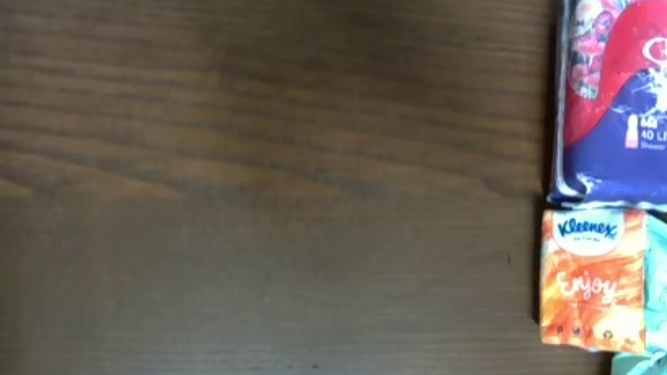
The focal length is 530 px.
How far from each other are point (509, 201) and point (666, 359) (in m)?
0.120

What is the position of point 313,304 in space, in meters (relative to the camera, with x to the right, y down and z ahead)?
(-0.010, 0.064, 0.287)

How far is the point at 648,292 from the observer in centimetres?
26.3

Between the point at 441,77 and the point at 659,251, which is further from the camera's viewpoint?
the point at 441,77

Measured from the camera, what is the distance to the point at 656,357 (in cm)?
26.5

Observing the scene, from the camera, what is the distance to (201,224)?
28.9cm

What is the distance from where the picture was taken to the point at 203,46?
0.303 metres

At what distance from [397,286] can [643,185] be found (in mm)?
138

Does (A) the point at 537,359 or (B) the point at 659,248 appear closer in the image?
(B) the point at 659,248

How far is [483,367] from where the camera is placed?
0.943 feet

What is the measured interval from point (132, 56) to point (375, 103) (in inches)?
5.27

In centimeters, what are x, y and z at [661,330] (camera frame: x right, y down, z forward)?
(17.7, 7.7, 26.5)

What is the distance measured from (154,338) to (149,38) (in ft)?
0.527

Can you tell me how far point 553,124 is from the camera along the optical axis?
1.021 ft

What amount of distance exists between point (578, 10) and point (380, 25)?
108mm

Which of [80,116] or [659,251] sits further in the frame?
[80,116]

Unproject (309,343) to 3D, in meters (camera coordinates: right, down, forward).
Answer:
(-0.013, 0.084, 0.283)

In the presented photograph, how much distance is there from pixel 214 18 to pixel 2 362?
20.9 centimetres

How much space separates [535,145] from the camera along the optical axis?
1.011 ft

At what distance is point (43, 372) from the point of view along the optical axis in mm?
273

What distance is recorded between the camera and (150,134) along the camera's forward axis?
11.58 inches
